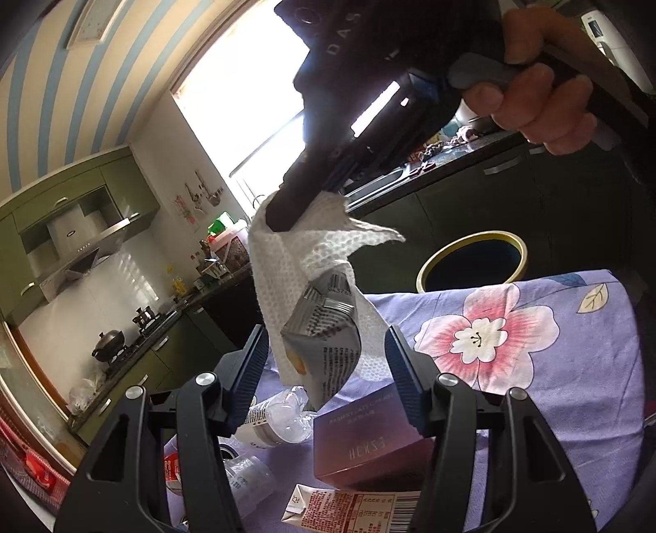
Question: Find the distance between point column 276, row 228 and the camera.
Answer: 0.4 ft

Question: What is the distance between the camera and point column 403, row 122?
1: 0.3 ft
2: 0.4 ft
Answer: 2

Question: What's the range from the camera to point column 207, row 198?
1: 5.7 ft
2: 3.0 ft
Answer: 1

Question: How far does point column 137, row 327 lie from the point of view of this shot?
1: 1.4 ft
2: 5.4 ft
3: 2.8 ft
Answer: 2

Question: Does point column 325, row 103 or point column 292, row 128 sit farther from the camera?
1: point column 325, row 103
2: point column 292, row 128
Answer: 2

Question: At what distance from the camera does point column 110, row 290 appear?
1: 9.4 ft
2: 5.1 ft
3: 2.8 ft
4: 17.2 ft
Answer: 2

